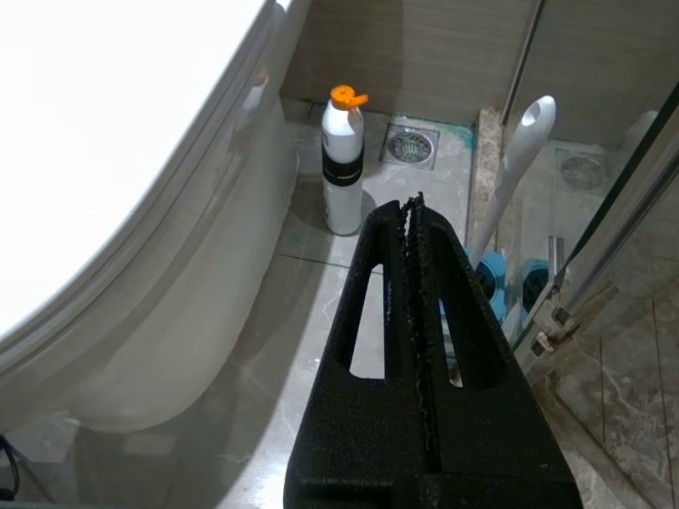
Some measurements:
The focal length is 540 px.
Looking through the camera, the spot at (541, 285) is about 20.4 inches away.
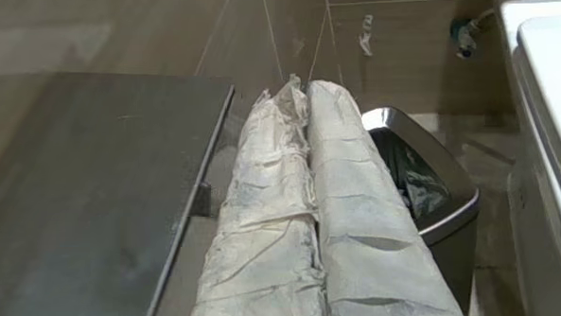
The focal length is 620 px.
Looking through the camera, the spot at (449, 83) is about 48.9 inches away.
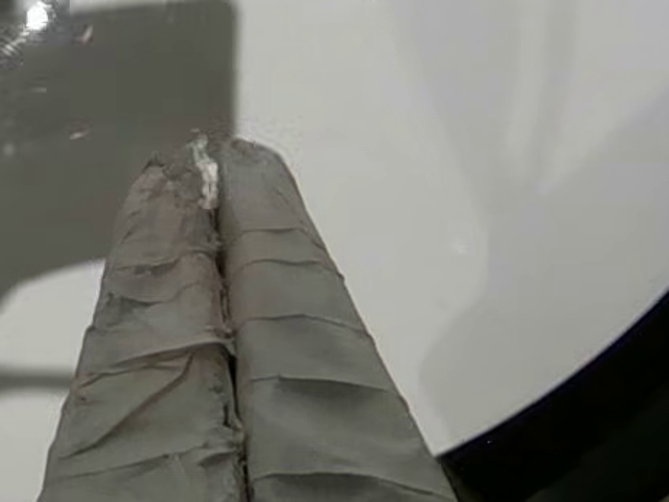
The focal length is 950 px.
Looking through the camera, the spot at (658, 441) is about 16.3 inches away.
